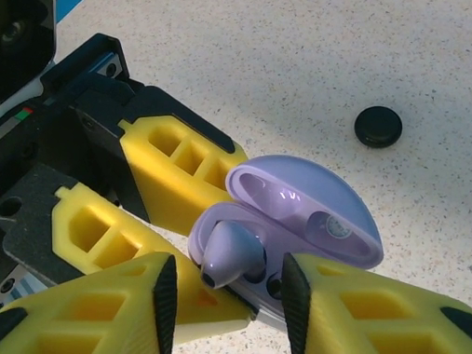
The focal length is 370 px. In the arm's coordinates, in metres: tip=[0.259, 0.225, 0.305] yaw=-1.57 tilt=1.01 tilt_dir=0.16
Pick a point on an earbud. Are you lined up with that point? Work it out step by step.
Earbud: pixel (235, 251)
Going straight down, the gripper lands at: (232, 271)
Gap right in the image ≈ 0.001 m
Gap up in the image ≈ 0.005 m
Image right, in the arm's axes = (cos(yaw), sin(yaw)) = (cos(-1.57), sin(-1.57)) = (0.001, -1.000)
Image up, in the arm's axes = (-sin(yaw), cos(yaw)) = (1.000, 0.001)
Move = gap right × image right + gap up × image up = 0.001 × (0.001, -1.000) + 0.005 × (1.000, 0.001) = (0.005, -0.001) m
Target = tip + move = (0.259, 0.225) + (0.005, -0.001) = (0.264, 0.224) m
Length of the move = √(0.005² + (-0.001)²) = 0.005 m
Lined up (within 0.02 m)? 0.005 < 0.02, so yes
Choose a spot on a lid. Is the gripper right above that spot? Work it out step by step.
Lid: pixel (292, 190)
Going straight down, the gripper lands at: (232, 271)
Gap right in the image ≈ 0.018 m
Gap up in the image ≈ 0.022 m
Image right, in the arm's axes = (cos(yaw), sin(yaw)) = (cos(-1.57), sin(-1.57)) = (0.001, -1.000)
Image up, in the arm's axes = (-sin(yaw), cos(yaw)) = (1.000, 0.001)
Move = gap right × image right + gap up × image up = 0.018 × (0.001, -1.000) + 0.022 × (1.000, 0.001) = (0.022, -0.018) m
Target = tip + move = (0.259, 0.225) + (0.022, -0.018) = (0.281, 0.207) m
Length of the move = √(0.022² + (-0.018)²) = 0.028 m
Lined up (within 0.02 m)? 0.028 ≥ 0.02, so no
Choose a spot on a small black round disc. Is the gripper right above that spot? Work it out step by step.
Small black round disc: pixel (377, 126)
Going straight down, the gripper lands at: (232, 271)
Gap right in the image ≈ 0.098 m
Gap up in the image ≈ 0.189 m
Image right, in the arm's axes = (cos(yaw), sin(yaw)) = (cos(-1.57), sin(-1.57)) = (0.001, -1.000)
Image up, in the arm's axes = (-sin(yaw), cos(yaw)) = (1.000, 0.001)
Move = gap right × image right + gap up × image up = 0.098 × (0.001, -1.000) + 0.189 × (1.000, 0.001) = (0.189, -0.098) m
Target = tip + move = (0.259, 0.225) + (0.189, -0.098) = (0.448, 0.127) m
Length of the move = √(0.189² + (-0.098)²) = 0.213 m
Lined up (within 0.02 m)? 0.213 ≥ 0.02, so no
